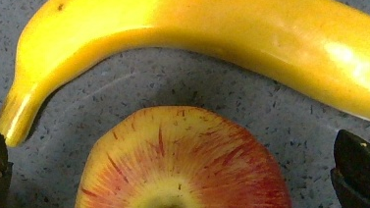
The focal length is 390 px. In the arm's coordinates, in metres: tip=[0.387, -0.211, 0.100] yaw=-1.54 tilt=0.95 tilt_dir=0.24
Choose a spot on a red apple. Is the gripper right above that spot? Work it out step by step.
Red apple: pixel (181, 206)
Spot straight below the gripper: (168, 144)
Error right in the picture: about 0.002 m
Error up in the picture: about -0.017 m
Picture right, in the arm's axes = (cos(yaw), sin(yaw)) = (cos(-1.54), sin(-1.54)) = (0.031, -1.000)
Picture up, in the arm's axes = (-sin(yaw), cos(yaw)) = (1.000, 0.031)
Move = error right * picture right + error up * picture up = 0.002 * (0.031, -1.000) + (-0.017) * (1.000, 0.031) = (-0.017, -0.003) m
Target = tip + move = (0.387, -0.211) + (-0.017, -0.003) = (0.370, -0.214) m
Distance to move = sqrt((-0.017)^2 + (-0.003)^2) = 0.017 m
Lined up (within 0.02 m)? 0.017 < 0.02, so yes
